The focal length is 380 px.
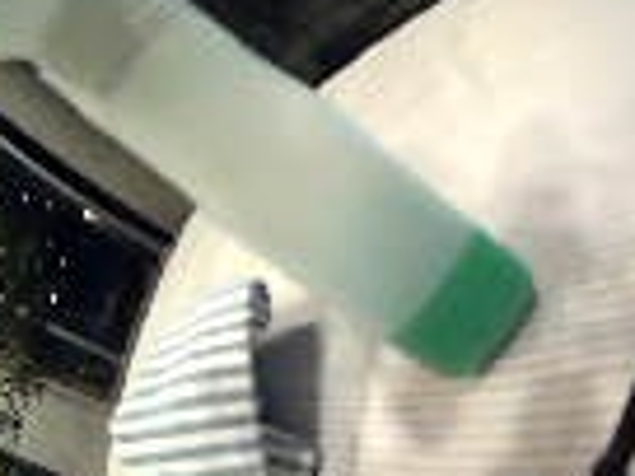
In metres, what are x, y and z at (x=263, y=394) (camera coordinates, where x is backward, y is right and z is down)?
(-0.269, -0.044, 0.112)

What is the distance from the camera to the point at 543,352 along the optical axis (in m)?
0.113

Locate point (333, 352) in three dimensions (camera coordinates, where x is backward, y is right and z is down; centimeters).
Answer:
(-22.3, 0.8, 6.8)

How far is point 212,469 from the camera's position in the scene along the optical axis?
159mm

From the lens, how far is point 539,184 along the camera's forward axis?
0.489 feet

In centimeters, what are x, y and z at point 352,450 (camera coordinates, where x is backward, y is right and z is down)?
(-17.0, 1.2, 10.4)

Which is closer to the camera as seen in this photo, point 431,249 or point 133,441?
point 431,249

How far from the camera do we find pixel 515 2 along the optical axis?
265 mm

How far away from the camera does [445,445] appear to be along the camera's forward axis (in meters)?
0.128

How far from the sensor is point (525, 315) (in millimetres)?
123

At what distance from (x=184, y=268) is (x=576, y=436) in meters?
0.786

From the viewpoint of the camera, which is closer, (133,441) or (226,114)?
(226,114)

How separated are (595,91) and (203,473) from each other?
0.270m

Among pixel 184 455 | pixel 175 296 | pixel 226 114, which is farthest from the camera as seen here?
pixel 175 296

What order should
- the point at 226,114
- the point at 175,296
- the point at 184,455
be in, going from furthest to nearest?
the point at 175,296 → the point at 184,455 → the point at 226,114

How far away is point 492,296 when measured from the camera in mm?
114

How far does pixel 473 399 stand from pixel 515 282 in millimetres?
49

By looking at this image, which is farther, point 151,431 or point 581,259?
point 151,431

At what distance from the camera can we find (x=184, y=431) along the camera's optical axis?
16.7cm

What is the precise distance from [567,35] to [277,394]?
1.020 feet

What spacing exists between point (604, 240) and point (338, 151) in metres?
0.100

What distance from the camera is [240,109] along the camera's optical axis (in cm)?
9.9

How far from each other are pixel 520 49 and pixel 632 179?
15.4 centimetres
